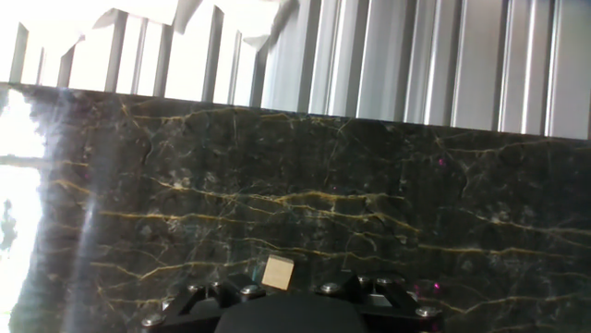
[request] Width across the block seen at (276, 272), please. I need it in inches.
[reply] Just about 0.8in.
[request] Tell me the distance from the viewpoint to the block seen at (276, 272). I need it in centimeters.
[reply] 31.8cm from the camera.
